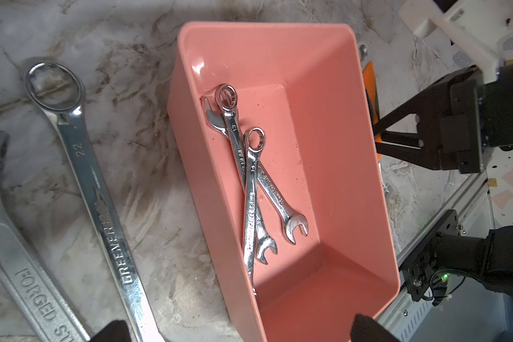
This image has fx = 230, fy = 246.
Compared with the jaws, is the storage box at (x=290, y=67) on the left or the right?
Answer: Right, judging by the image.
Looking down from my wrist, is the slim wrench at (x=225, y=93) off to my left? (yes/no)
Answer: Yes
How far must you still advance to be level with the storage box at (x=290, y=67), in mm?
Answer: It's 188 mm.
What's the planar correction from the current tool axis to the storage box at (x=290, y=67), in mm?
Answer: Shift 47 mm to the right and 92 mm up.
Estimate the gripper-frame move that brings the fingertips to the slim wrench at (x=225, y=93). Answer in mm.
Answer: The fingertips will meet the slim wrench at (x=225, y=93) after a gripper-frame move of 14 mm to the left, 72 mm up and 168 mm forward.
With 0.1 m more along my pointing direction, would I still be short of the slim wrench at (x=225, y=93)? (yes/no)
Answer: Yes
